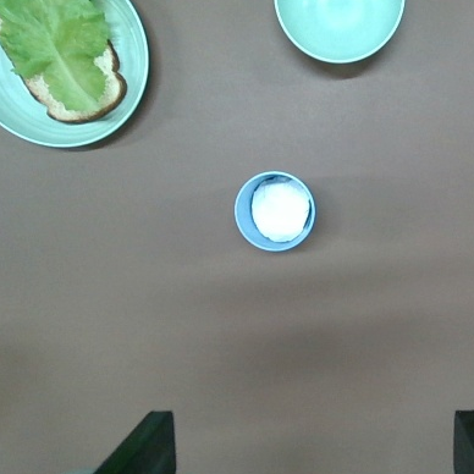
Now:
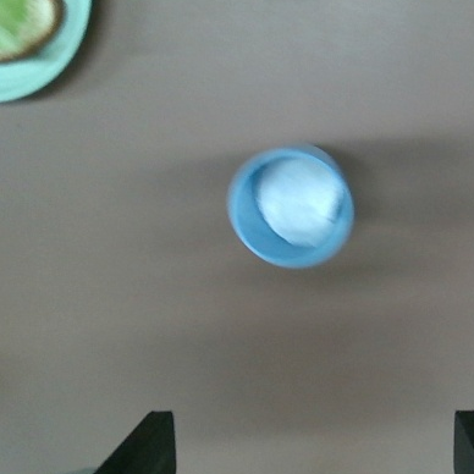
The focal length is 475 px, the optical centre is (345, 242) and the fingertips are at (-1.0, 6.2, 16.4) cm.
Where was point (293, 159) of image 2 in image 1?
[276, 182]
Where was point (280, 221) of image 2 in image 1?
[266, 226]
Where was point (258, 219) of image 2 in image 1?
[251, 222]
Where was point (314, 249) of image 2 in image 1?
[288, 243]
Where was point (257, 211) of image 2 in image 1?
[250, 218]
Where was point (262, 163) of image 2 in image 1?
[255, 183]
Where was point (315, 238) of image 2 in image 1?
[291, 239]
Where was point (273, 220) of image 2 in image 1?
[261, 224]
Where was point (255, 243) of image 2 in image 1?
[248, 237]
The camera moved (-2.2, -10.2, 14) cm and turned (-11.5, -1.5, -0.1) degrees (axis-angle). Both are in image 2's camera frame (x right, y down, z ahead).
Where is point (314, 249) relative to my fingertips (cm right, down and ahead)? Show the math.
Match in image 1: (288, 243)
Lens distortion: small
With the camera's turn undone = (288, 243) rotated by (11.5, 1.5, 0.1) degrees = (300, 146)
Shift in y = 146 - 249 = -103 px
Pixels from centre = 146 - 242 = -96 px
Depth = (focal length * move down - pixels from centre * move ahead) / shift = (475 * (-10.2) - (-96) * 14) / (-103) = (-4845 - (-1344)) / (-103) = -3501 / (-103) = 34.0 cm
Right of the camera = (x - centre x) * depth / focal length = (314 - 345) * 34.0 / 475 = -2.2 cm
Down from the camera = (y - centre y) * depth / focal length = (249 - 242) * 34.0 / 475 = 0.5 cm
From the fingertips = (right, down, depth) - fingertips = (-2.2, 0.5, 34.0) - (-1.0, 6.2, 16.4) = (-1.2, -5.7, 17.6) cm
Is that point where the fingertips would close? no
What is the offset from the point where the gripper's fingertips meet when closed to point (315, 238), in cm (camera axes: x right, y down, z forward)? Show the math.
Match in image 1: (291, 239)
Lens distortion: small
With the camera's turn undone = (291, 239) rotated by (11.5, 1.5, 0.1) degrees = (303, 142)
Shift in y = 142 - 238 = -96 px
Pixels from centre = 142 - 242 = -100 px
Depth = (focal length * move down - pixels from centre * move ahead) / shift = (475 * (-10.2) - (-100) * 14) / (-96) = (-4845 - (-1400)) / (-96) = -3445 / (-96) = 35.9 cm
Right of the camera = (x - centre x) * depth / focal length = (315 - 345) * 35.9 / 475 = -2.3 cm
Down from the camera = (y - centre y) * depth / focal length = (238 - 242) * 35.9 / 475 = -0.3 cm
From the fingertips = (right, down, depth) - fingertips = (-2.3, -0.3, 35.9) - (-1.0, 6.2, 16.4) = (-1.3, -6.5, 19.5) cm
Is that point where the fingertips would close? no
